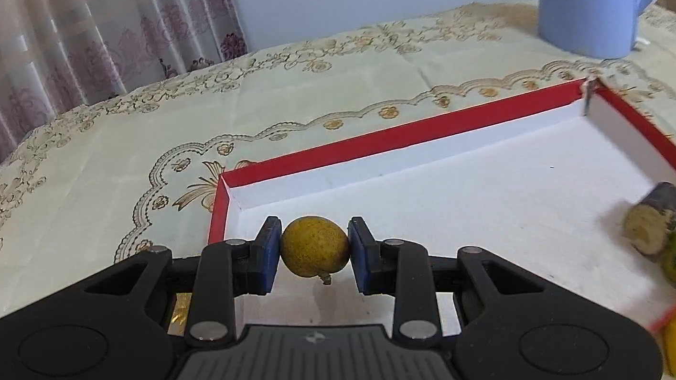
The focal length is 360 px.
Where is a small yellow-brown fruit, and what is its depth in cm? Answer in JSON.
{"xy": [313, 245], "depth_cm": 12.9}
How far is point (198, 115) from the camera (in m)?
0.414
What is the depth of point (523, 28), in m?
0.440
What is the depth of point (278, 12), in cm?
119.7
